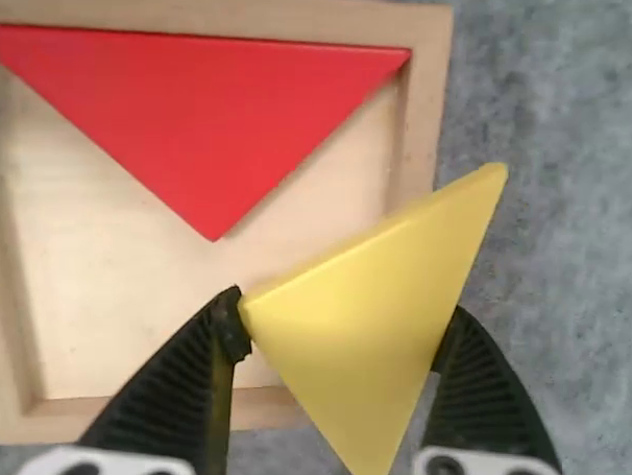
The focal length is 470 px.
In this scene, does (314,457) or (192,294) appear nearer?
(192,294)

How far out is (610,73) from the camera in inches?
5.75

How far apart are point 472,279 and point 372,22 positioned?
0.298 feet

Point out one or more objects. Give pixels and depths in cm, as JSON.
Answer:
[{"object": "tray", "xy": [426, 102], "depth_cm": 12.7}, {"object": "yellow triangle", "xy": [385, 301], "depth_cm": 10.6}]

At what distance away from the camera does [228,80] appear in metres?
0.118

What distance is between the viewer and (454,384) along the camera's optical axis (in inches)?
3.73

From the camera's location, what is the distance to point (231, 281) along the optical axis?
0.142 metres

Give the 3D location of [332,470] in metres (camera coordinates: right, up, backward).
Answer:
(0.006, -0.089, -0.184)

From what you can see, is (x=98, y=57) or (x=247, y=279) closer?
(x=98, y=57)

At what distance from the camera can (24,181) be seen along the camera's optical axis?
4.82 inches

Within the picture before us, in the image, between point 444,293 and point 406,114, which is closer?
point 444,293

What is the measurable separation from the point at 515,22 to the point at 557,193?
5.7 centimetres

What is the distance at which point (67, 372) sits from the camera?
14.5 cm

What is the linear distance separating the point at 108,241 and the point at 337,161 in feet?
0.224

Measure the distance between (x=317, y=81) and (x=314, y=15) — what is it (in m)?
0.015

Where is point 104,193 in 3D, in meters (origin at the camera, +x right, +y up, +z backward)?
(-0.057, 0.012, -0.127)

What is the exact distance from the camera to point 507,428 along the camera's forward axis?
8.3 cm

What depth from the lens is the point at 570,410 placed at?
0.655ft
